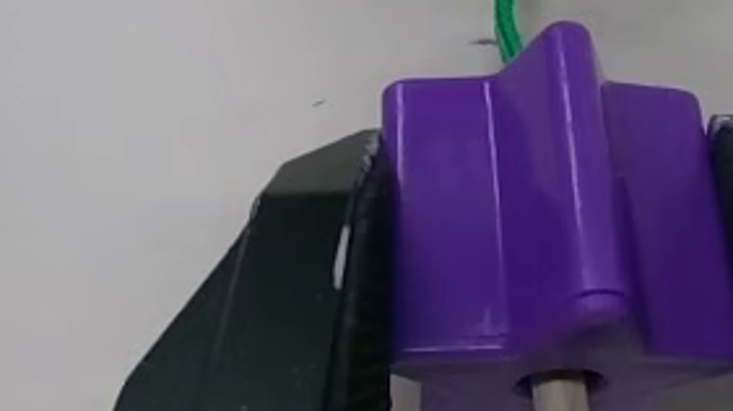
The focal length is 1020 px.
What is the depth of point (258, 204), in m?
0.077
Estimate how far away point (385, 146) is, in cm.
9.3
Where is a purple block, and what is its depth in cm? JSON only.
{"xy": [557, 230], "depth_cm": 8.3}
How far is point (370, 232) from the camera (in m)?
0.077
